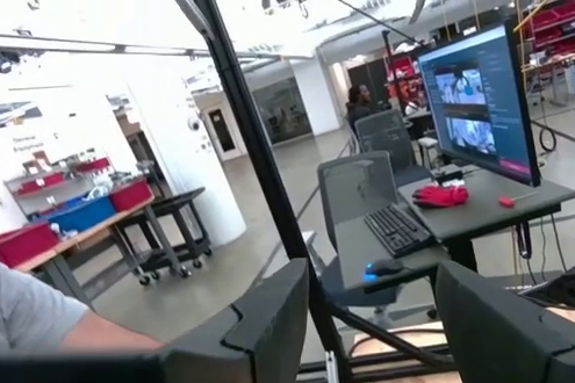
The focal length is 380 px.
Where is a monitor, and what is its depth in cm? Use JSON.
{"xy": [476, 99], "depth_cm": 113.1}
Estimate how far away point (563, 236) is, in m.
2.81
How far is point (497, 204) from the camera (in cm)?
125.0
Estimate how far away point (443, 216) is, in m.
1.31
